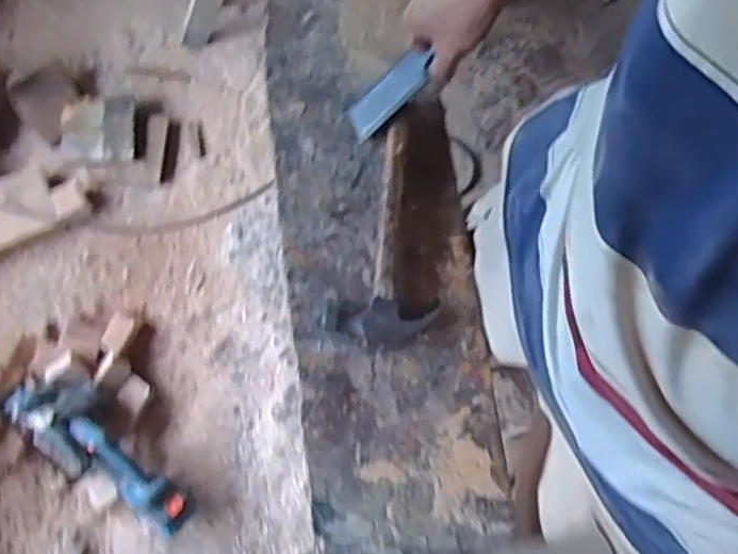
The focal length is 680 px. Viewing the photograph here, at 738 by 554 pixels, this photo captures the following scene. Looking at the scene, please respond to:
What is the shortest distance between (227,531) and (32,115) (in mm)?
980

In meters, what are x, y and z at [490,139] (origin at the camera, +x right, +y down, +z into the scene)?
(0.271, -0.307, 1.542)

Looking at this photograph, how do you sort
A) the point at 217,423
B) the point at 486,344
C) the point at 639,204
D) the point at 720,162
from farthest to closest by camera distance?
1. the point at 217,423
2. the point at 486,344
3. the point at 639,204
4. the point at 720,162

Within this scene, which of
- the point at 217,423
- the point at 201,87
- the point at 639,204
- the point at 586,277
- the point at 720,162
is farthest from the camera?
the point at 201,87

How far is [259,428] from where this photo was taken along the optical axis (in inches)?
53.77

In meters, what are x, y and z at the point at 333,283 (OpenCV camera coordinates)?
(-0.041, 0.008, 0.778)

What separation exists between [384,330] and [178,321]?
31.29 inches

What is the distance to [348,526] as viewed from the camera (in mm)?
702

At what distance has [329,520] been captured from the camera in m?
0.70

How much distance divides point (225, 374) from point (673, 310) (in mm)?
1161

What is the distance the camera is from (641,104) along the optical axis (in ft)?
0.97

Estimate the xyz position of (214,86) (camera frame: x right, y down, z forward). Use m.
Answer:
(-0.349, -0.428, 1.540)

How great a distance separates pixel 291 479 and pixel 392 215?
76.7 centimetres

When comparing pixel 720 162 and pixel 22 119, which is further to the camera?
pixel 22 119

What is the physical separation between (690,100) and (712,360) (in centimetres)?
12.6

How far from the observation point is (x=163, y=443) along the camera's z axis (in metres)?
1.36

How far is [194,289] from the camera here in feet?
4.66

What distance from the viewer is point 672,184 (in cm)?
30.1

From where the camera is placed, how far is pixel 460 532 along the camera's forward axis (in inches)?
27.80

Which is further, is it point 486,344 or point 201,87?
point 201,87

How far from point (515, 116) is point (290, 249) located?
0.98 m

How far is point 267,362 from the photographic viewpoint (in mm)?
1396

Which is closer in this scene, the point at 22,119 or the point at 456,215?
the point at 456,215
